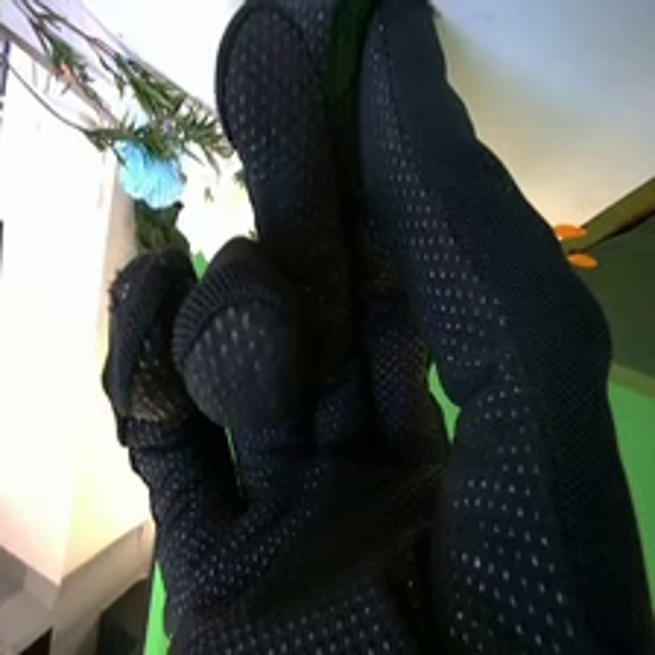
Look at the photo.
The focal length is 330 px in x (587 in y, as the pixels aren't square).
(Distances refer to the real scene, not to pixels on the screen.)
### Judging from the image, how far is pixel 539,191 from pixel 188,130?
around 15.5 cm

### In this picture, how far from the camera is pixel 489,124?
around 11.0 cm

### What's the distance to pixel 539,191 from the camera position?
around 12.9 cm

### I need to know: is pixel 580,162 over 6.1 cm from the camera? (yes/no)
yes

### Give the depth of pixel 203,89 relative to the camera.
around 14.5 cm

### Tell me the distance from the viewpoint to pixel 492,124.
around 10.9 cm

